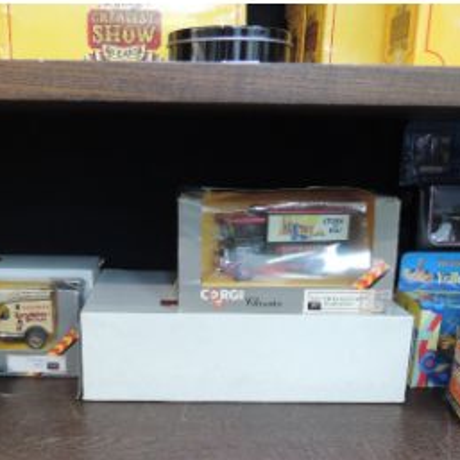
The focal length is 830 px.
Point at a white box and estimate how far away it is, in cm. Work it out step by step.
Position in the image: (235, 349)
Opposite edges: (85, 339), (407, 364)
Size in the image = sqrt((407 - 85)**2 + (364 - 339)**2) = 323 px
Real size ~ 29.1 cm
Depth = focal length * real size / size in the image = 830 * 29.1 / 323 = 74.8 cm
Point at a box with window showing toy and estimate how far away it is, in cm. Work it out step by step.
Position in the image: (287, 249)
Opposite edges: (179, 253), (396, 247)
Size in the image = sqrt((396 - 179)**2 + (253 - 247)**2) = 217 px
Real size ~ 19.3 cm
Depth = focal length * real size / size in the image = 830 * 19.3 / 217 = 73.8 cm
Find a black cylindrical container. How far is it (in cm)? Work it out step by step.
Position in the image: (230, 45)
Opposite edges: (169, 45), (289, 45)
Size in the image = 289 - 169 = 120 px
Real size ~ 9.2 cm
Depth = focal length * real size / size in the image = 830 * 9.2 / 120 = 63.6 cm
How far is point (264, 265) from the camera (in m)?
0.751
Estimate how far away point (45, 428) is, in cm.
73.1
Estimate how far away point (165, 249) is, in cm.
94.8
